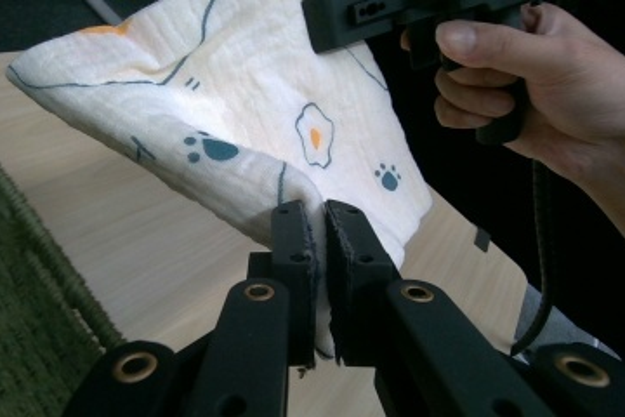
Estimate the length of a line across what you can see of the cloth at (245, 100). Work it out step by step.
Physical size ~ 16.1 cm
Endpoints: (122, 23), (425, 213)
Size in pixels = sqrt((425 - 122)**2 + (213 - 23)**2) = 358 px
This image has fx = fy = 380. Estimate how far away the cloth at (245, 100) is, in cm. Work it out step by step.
Depth = focal length * physical size / size in pixels = 380 * 16.1 / 358 = 17.1 cm
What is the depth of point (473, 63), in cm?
18.4
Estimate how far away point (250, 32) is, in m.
0.16
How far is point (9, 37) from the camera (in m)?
1.37
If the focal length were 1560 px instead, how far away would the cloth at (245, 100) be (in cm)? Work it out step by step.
Depth = focal length * physical size / size in pixels = 1560 * 16.1 / 358 = 70.2 cm
